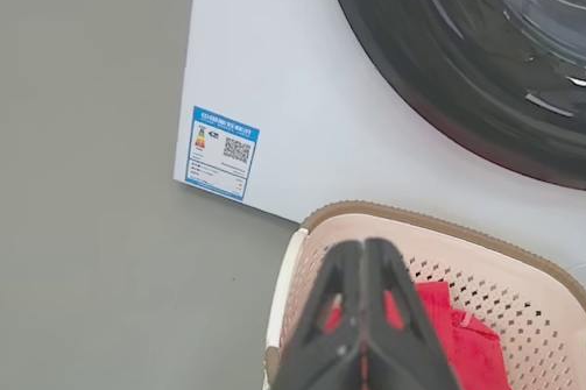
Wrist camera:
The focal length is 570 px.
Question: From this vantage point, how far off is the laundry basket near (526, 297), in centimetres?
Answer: Maybe 59.9 centimetres.

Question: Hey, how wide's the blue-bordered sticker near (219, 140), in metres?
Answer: Around 0.074 metres, I'd say.

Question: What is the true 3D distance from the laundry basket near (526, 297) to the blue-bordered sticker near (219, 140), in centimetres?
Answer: 36.7 centimetres

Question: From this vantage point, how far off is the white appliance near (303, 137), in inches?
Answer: Roughly 23.3 inches.

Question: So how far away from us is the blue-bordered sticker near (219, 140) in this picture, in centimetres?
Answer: Roughly 62.1 centimetres.

